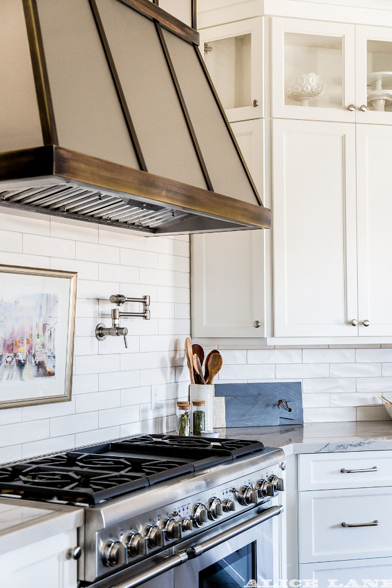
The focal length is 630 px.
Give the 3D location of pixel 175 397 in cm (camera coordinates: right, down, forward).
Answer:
(-10, 51, 310)

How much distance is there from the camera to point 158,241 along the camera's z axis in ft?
9.84

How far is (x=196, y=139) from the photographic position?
2200mm

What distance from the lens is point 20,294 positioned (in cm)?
217

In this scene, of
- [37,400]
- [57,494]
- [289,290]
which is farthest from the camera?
[289,290]

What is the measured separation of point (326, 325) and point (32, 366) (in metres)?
1.44

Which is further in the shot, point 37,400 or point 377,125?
point 377,125

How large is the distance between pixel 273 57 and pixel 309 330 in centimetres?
132

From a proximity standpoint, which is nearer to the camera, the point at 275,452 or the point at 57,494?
the point at 57,494

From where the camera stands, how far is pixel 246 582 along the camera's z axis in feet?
7.34

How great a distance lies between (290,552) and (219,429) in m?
0.69

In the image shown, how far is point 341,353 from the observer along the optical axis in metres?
3.43

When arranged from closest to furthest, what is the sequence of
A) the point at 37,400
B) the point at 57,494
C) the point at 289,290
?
the point at 57,494 < the point at 37,400 < the point at 289,290

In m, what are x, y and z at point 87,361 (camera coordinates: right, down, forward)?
(-0.43, 0.27, 2.51)

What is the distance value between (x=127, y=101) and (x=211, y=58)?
142cm

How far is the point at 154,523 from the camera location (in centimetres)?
177

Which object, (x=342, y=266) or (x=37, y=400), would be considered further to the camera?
(x=342, y=266)

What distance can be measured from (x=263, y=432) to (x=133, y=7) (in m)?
1.94

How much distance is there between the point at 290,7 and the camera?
3057 millimetres

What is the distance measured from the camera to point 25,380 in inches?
85.7

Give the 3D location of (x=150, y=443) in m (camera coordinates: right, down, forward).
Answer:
(-0.18, 0.59, 2.50)

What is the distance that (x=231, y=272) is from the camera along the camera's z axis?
3095 millimetres

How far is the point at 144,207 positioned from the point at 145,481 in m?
0.94
